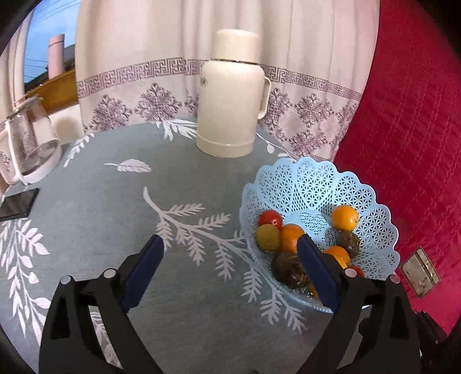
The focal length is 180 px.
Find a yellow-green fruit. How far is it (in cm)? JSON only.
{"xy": [268, 237], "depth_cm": 16.4}
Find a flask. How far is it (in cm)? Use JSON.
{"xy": [230, 98], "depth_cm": 27.4}
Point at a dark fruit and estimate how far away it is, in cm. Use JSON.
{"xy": [288, 269], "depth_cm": 13.5}
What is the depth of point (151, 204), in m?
0.23
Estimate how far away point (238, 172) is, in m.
0.30
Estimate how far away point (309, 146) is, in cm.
72.4
